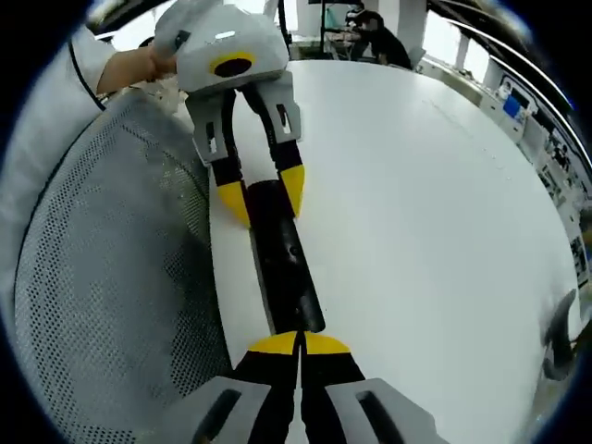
Q1. Seen from the camera, which is farther off, the surface at 290,200 or the surface at 217,147?
A1. the surface at 290,200

Q2. How much distance separates the camera from the surface at 320,290, in millimeters?
A2. 157 mm

Q3. What's the distance to the surface at 325,203 from the camera position, in millimeters?
A3. 197 mm

